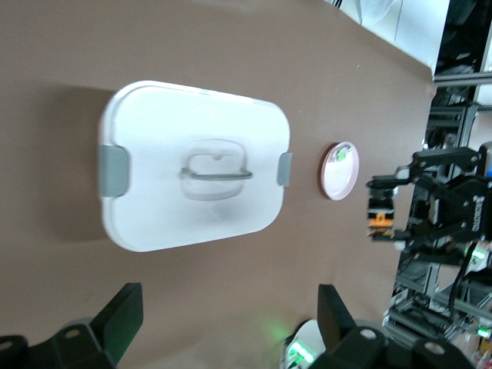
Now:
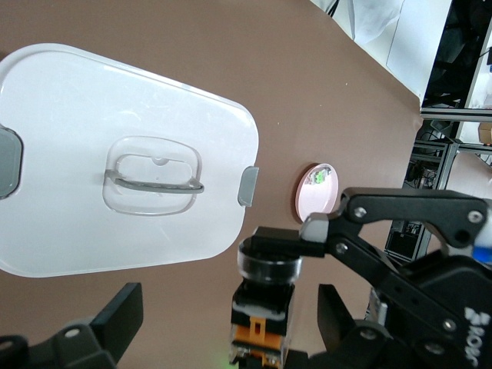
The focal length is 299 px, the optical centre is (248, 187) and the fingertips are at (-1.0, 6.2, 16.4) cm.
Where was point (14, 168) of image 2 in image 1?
[127, 173]
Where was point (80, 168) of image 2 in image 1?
[165, 169]
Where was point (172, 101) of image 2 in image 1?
[222, 109]
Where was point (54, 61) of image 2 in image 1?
[146, 93]
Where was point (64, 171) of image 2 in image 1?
[156, 171]
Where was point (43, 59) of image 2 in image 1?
[139, 93]
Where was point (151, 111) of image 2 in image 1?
[208, 119]
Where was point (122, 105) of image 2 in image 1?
[189, 118]
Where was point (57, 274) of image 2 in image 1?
[156, 248]
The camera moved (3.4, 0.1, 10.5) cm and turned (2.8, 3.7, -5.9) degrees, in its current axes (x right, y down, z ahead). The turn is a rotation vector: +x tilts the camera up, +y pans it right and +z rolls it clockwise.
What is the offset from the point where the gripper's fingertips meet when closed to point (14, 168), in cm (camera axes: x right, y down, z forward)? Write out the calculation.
Same point in image 1: (127, 173)
Lens distortion: small
With the camera's turn undone = (127, 173) rotated by (-2.8, -3.7, 5.9) degrees = (106, 174)
Disparity in x = 106 - 14 = 92 px
Pixels from centre = 106 - 248 = -142 px
Depth = (focal length × move right - pixels from centre × move ahead) / disparity = (299 × 3.4 - (-142) × 10.5) / 92 = (1016.6 - (-1491)) / 92 = 2507.6 / 92 = 27.3 cm
Right of the camera ≈ -21.6 cm
Down from the camera ≈ -1.8 cm
From the fingertips = (right, down, depth) - fingertips = (-21.6, -1.8, 27.3) - (-1.0, 6.2, 16.4) = (-20.6, -8.0, 10.9) cm
Between the fingers? no
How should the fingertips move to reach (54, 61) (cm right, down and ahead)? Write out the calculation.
Same point in image 1: (146, 93)
Lens distortion: small
With the camera's turn undone = (146, 93) rotated by (-2.8, -3.7, 5.9) degrees = (135, 96)
Disparity in x = 135 - 54 = 81 px
Pixels from centre = 135 - 248 = -113 px
Depth = (focal length × move right - pixels from centre × move ahead) / disparity = (299 × 3.4 - (-113) × 10.5) / 81 = (1016.6 - (-1186.5)) / 81 = 2203.1 / 81 = 27.2 cm
Right of the camera ≈ -17.8 cm
Down from the camera ≈ -11.7 cm
From the fingertips = (right, down, depth) - fingertips = (-17.8, -11.7, 27.2) - (-1.0, 6.2, 16.4) = (-16.8, -17.9, 10.8) cm
Between the fingers? no
